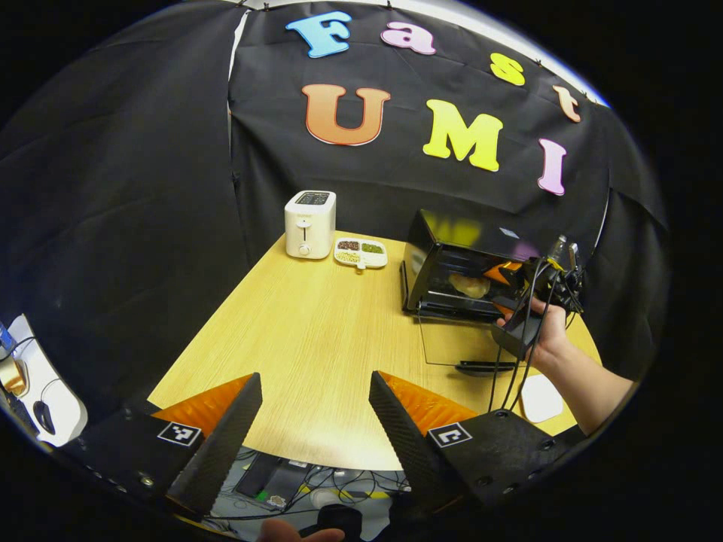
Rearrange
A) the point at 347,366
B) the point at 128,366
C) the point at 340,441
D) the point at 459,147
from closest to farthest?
1. the point at 340,441
2. the point at 347,366
3. the point at 128,366
4. the point at 459,147

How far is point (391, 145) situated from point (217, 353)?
0.85m

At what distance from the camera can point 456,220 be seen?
0.54 metres

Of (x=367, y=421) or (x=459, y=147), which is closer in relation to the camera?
(x=367, y=421)

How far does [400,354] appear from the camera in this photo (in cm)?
40.7

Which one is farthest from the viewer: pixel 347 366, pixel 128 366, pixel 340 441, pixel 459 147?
pixel 459 147

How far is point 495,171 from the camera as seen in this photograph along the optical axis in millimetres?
757

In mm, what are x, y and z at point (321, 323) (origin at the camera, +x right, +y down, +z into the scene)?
(-75, 113, 442)

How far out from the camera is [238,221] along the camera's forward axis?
0.79m

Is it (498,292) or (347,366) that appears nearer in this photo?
(347,366)

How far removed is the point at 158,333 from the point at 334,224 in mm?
726

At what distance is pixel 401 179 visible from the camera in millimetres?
798

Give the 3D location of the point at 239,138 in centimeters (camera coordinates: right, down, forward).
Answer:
(-39.3, -52.8, 62.7)

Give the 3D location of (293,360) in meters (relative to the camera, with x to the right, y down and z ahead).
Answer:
(-0.108, 0.167, 0.358)

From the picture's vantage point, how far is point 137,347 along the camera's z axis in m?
0.48

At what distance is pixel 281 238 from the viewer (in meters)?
0.71

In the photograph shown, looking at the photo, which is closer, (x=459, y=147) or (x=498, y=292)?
(x=498, y=292)

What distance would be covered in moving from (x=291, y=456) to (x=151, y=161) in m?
0.77

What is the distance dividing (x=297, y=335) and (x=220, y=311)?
17.0 centimetres

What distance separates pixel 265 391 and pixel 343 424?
13.0 centimetres

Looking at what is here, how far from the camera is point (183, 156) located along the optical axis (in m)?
0.47

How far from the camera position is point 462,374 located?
1.246ft

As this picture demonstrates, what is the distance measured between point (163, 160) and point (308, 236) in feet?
1.59
